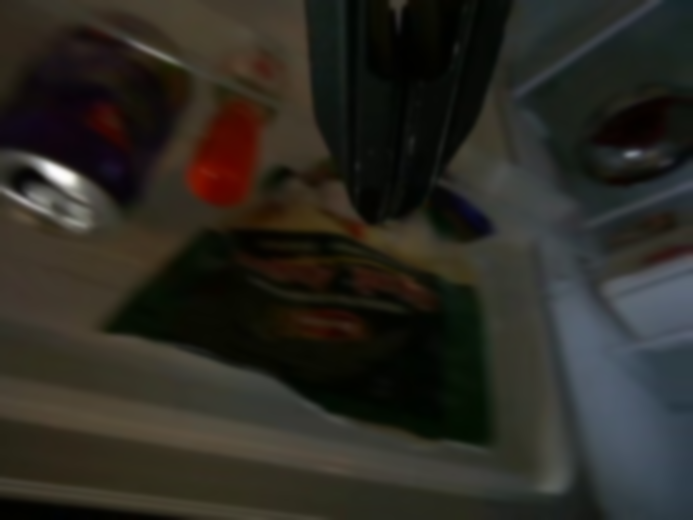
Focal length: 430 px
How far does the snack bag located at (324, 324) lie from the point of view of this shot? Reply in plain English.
The depth is 20 cm.
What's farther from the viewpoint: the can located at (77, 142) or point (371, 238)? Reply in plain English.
Point (371, 238) lies farther out.
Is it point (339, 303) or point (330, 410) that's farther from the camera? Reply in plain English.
point (339, 303)
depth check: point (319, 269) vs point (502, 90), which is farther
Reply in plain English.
It's point (502, 90).
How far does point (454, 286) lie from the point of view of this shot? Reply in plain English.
About 25 cm.
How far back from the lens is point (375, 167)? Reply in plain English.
Maybe 8 cm.
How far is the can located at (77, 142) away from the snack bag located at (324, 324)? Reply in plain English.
Roughly 13 cm.
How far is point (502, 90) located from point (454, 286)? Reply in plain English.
Straight line: 53 cm.
